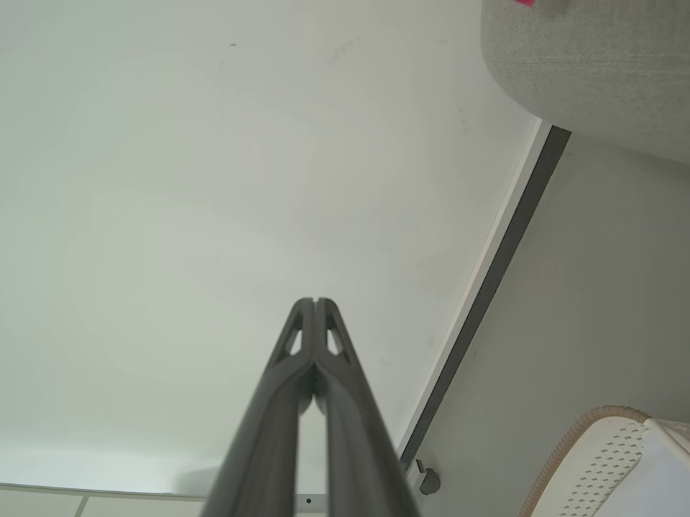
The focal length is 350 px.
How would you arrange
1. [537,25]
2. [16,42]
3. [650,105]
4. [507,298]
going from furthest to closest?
[507,298] → [16,42] → [537,25] → [650,105]

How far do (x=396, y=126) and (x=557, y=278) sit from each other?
15.32 inches

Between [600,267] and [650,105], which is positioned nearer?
[650,105]

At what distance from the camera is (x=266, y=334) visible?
78.0 centimetres

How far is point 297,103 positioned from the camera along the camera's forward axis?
575 millimetres

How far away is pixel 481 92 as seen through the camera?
60.7cm

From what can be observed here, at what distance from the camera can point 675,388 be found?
0.43 meters

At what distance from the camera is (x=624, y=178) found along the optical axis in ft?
1.80

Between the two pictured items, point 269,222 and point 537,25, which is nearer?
point 537,25

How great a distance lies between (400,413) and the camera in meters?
0.96

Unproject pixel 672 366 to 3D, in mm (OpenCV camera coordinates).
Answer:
(410, 135, 443)

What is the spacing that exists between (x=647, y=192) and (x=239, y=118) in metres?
0.61

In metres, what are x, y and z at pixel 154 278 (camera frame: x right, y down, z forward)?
(-0.388, 0.040, 0.682)

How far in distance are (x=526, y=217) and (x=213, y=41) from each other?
2.067 feet

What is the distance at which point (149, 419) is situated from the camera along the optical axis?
86.0 cm

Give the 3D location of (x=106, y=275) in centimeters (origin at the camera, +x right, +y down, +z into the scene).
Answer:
(-47.6, 3.2, 66.2)

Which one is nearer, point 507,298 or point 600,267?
point 600,267

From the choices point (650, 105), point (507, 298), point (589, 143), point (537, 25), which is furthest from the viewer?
point (507, 298)

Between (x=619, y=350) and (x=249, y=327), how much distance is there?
66.1 cm

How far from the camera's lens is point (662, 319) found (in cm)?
46.5

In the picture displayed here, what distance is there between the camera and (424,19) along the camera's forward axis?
1.797 ft

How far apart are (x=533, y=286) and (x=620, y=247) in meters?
0.18

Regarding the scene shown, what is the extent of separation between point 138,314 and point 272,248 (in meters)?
0.33
